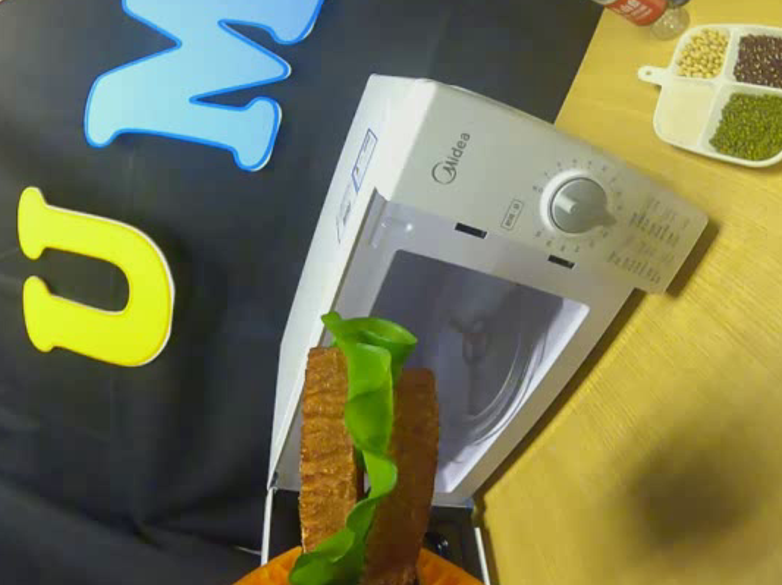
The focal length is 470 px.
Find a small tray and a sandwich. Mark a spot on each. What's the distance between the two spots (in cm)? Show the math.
Small tray: at (687, 134), depth ≈ 26.3 cm
Sandwich: at (367, 400), depth ≈ 11.0 cm
Difference across the image ≈ 33.9 cm
Depth difference = 26.3 − 11.0 = 15.3 cm
Total distance = √(difference across the image² + depth difference²) = √(33.9² + 15.3²) = 37.2 cm
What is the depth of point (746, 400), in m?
0.222
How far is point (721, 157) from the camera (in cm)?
23.3
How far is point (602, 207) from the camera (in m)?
0.238
